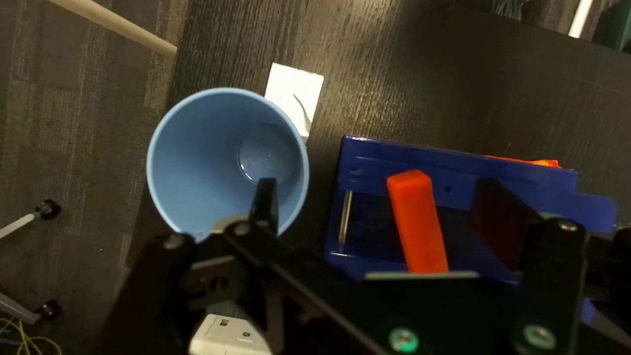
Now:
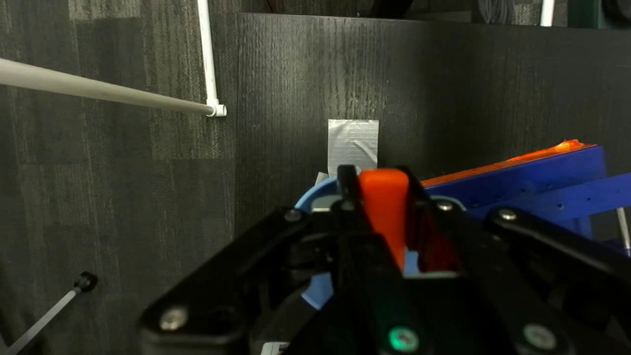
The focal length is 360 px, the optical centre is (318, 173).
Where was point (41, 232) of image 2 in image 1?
[17, 150]
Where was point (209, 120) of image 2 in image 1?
hidden
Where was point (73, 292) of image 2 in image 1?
[31, 215]
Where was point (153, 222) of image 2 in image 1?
[128, 167]
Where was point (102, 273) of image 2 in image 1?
[66, 205]
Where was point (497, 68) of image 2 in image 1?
[455, 51]
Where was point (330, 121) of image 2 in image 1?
[274, 65]
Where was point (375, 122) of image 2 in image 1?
[320, 77]
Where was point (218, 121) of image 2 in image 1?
hidden
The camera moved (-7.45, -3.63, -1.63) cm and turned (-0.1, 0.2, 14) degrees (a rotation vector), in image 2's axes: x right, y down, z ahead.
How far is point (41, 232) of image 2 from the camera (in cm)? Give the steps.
Match in image 1: (17, 150)
Lens distortion: small
Without the rotation = (17, 150) rotated by (0.1, -0.2, -14) degrees = (18, 223)
Disparity in x = 18 - 41 = -23 px
Pixels from centre = 18 - 318 = -300 px
Depth = (focal length * move right - pixels from centre * move ahead) / disparity = (360 * (-7.45) - (-300) * (-1.63)) / (-23) = (-2682 - 489) / (-23) = -3171 / (-23) = 137.9 cm
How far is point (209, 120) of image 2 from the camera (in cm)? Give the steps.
Match in image 1: hidden, so can't triangulate
Depth by eye: about 130.4 cm
